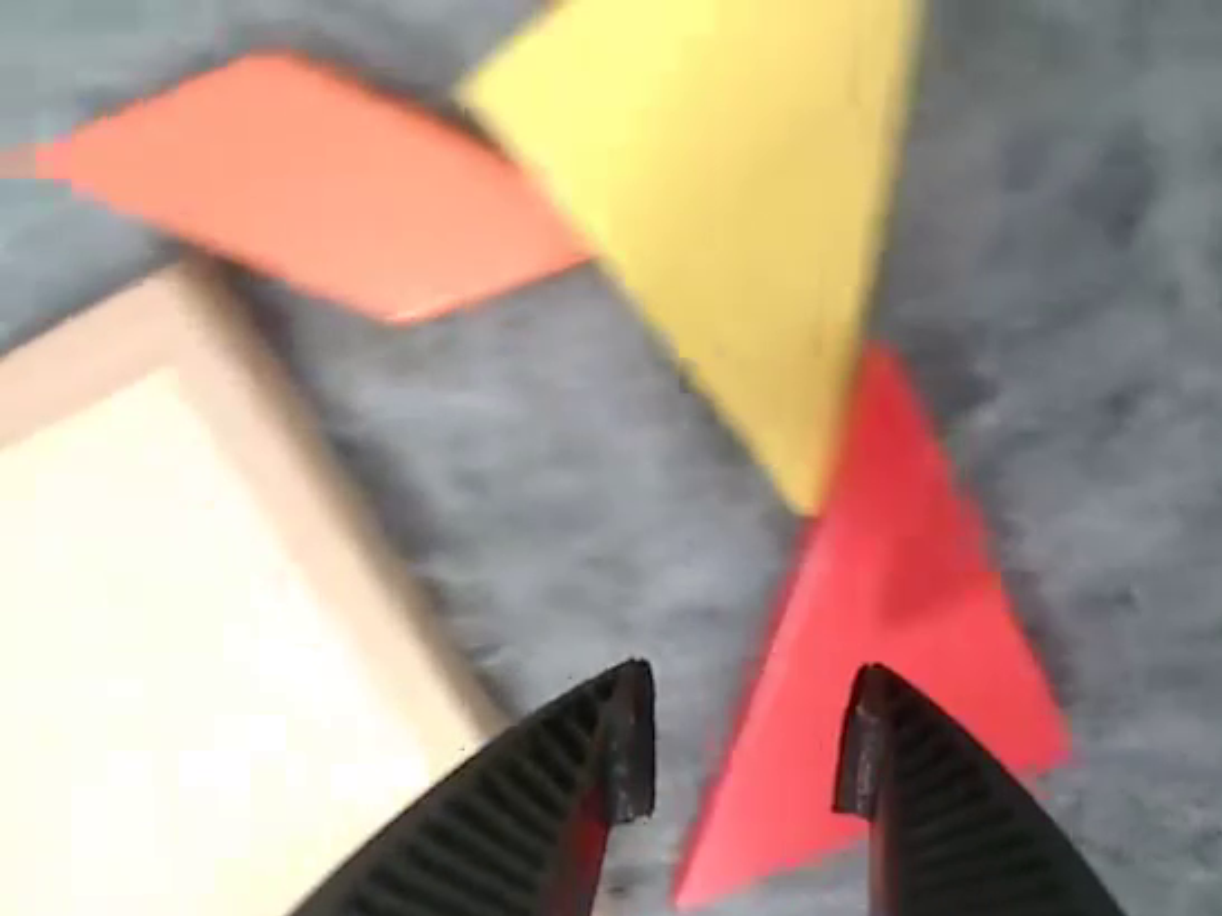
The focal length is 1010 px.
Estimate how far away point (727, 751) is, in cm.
16.6
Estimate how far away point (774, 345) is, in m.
0.133
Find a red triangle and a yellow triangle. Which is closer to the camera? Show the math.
Red triangle: pixel (896, 586), depth ~ 15.2 cm
Yellow triangle: pixel (718, 139), depth ~ 12.1 cm
Depths: 12.1 < 15.2
Closer: yellow triangle
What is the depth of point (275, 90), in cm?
13.0
